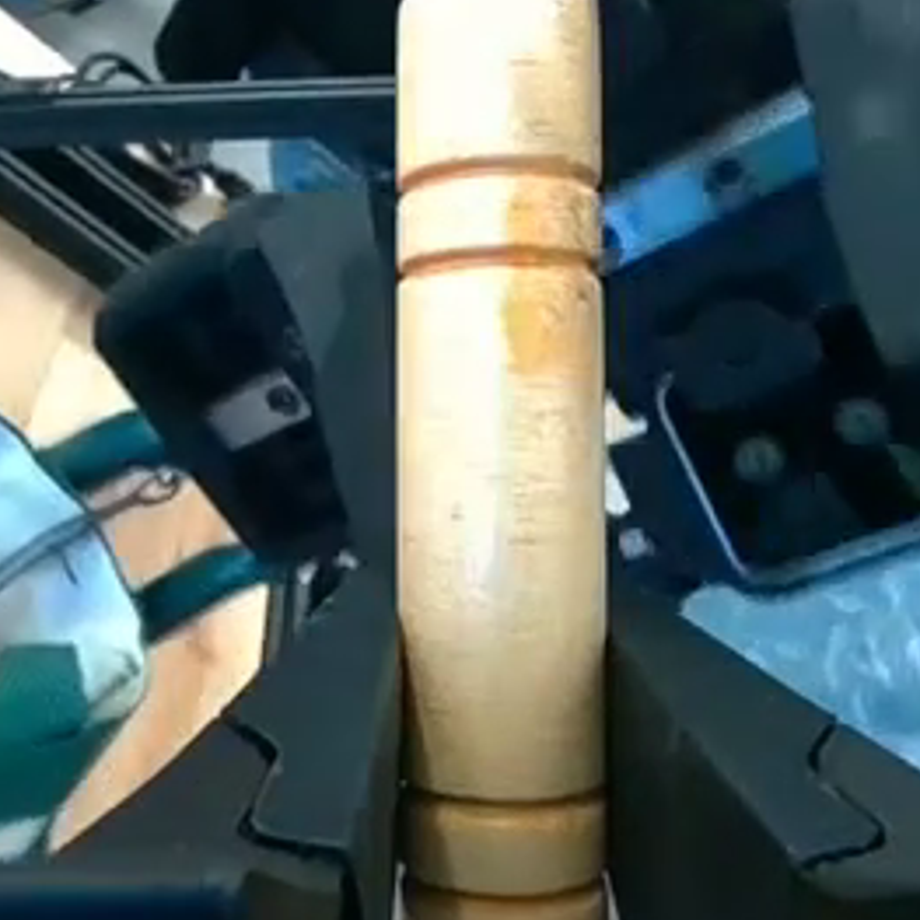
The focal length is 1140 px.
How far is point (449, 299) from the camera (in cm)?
9.4
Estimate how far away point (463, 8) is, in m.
0.09
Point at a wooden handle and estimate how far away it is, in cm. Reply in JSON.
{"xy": [501, 442], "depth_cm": 9.2}
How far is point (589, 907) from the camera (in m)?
0.09
